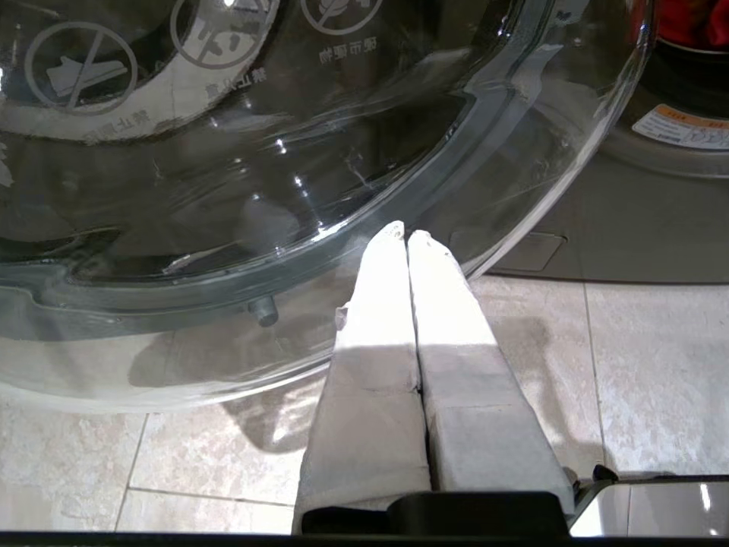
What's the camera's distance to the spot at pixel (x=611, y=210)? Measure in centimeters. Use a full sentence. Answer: The spot at pixel (x=611, y=210) lies at roughly 64.0cm from the camera.
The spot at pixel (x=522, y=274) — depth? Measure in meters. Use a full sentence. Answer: The z-distance from the camera to the spot at pixel (x=522, y=274) is 0.806m.
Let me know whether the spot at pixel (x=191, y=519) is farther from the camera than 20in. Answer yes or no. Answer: yes
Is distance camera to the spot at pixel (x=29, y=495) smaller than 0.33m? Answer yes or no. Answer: no
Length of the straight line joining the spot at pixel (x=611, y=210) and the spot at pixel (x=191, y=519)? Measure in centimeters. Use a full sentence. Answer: The segment joining the spot at pixel (x=611, y=210) and the spot at pixel (x=191, y=519) has a length of 68.5cm.
